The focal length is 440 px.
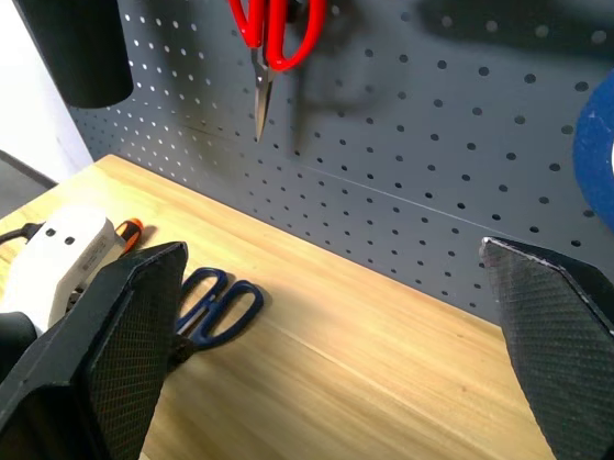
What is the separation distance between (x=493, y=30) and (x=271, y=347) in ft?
0.919

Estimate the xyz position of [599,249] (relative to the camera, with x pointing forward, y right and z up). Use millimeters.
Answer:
(290, 193, -13)

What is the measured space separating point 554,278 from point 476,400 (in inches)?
10.80

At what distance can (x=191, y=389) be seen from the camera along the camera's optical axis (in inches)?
13.79

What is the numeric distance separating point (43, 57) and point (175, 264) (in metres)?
0.347

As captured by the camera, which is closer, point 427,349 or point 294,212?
point 427,349

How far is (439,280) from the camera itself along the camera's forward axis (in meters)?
0.409

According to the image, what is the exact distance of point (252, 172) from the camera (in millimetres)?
476

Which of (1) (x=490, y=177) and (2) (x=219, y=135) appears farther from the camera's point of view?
(2) (x=219, y=135)

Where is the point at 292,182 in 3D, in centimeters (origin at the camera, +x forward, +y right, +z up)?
(44.5, -1.5, 4.9)

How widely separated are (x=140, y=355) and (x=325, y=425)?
0.903 ft

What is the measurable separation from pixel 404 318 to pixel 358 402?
82 mm

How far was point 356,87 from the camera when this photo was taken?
1.023 ft

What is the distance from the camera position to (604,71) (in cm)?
21.8

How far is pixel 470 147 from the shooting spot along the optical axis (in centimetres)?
29.4

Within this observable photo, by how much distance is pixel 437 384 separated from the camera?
327 millimetres

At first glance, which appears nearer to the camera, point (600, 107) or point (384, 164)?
point (600, 107)

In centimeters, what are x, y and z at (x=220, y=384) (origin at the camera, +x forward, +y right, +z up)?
(35.0, -7.0, -12.5)

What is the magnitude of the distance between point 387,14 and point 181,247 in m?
0.225

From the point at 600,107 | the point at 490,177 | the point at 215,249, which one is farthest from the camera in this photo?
the point at 215,249

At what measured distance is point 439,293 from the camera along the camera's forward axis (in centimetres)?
42.0

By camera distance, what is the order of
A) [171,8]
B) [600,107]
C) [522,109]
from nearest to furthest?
[600,107] < [522,109] < [171,8]

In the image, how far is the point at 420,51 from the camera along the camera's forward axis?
267mm
